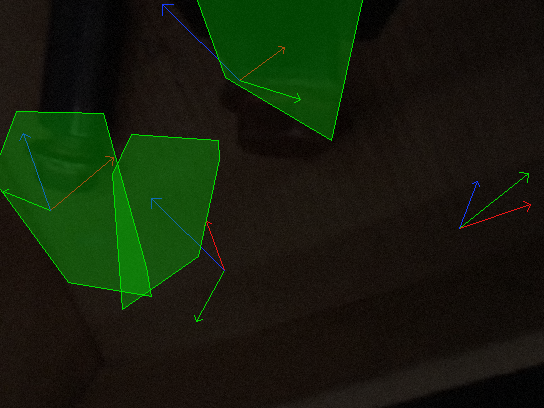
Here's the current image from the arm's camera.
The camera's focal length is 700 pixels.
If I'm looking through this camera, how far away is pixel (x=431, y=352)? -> Around 136 mm.
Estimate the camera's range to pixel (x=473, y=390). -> 175 mm, roughly.
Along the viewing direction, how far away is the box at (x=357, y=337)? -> Close to 158 mm.
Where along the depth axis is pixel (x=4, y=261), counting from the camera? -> Roughly 188 mm.
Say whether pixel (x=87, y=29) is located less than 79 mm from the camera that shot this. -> No.
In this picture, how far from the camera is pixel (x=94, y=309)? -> Approximately 202 mm.
